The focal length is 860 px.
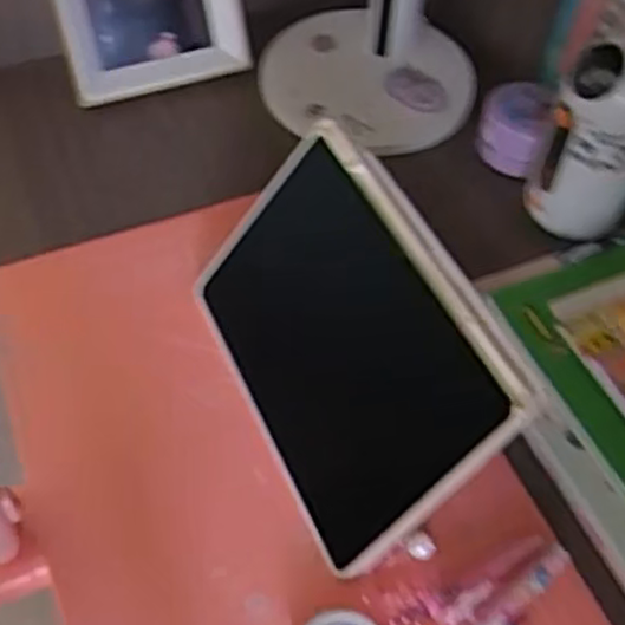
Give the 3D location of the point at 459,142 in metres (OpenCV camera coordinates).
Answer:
(0.137, -0.159, 0.792)

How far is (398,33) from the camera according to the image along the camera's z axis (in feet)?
2.836

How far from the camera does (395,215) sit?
0.571 metres

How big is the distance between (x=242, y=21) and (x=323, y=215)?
388 mm

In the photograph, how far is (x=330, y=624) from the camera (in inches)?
21.22

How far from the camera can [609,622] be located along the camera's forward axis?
1.830ft

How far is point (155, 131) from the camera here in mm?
970

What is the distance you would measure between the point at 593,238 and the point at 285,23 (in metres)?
0.399

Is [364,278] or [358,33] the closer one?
[364,278]

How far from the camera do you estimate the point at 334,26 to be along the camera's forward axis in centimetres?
88.1

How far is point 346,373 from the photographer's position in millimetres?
707

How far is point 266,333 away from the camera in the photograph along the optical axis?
714 millimetres

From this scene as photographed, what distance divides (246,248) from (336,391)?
140 millimetres

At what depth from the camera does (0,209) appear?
1.158 metres

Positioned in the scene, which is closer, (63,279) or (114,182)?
(63,279)

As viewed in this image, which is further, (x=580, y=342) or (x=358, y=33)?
(x=358, y=33)

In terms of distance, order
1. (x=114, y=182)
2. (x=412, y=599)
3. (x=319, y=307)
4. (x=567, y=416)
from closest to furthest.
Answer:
1. (x=412, y=599)
2. (x=567, y=416)
3. (x=319, y=307)
4. (x=114, y=182)

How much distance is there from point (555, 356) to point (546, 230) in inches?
5.74

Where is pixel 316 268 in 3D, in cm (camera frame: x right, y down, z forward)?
(0.3, -3.5, 67.6)

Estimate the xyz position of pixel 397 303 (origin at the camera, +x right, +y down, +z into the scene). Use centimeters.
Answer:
(6.7, -0.8, 67.3)

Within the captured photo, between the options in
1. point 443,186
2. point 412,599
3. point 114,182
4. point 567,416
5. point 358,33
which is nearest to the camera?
point 412,599

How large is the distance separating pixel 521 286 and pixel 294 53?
1.150ft

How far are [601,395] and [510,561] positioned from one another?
137mm
